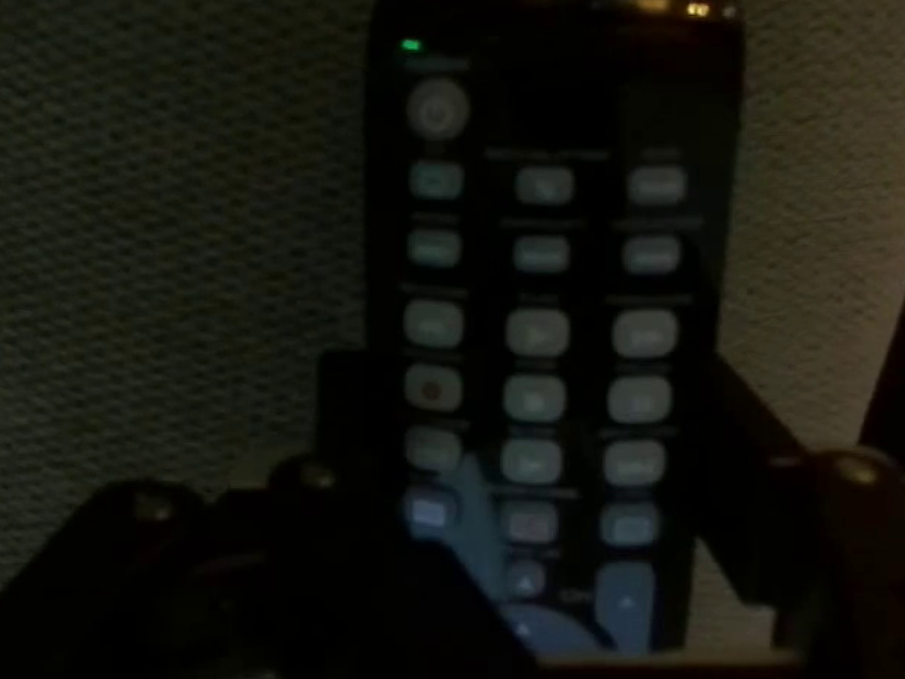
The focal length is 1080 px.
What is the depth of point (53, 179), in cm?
18.9
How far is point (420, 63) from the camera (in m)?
0.141
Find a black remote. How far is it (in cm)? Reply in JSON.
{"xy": [555, 62], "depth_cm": 13.7}
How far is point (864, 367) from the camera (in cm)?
25.2
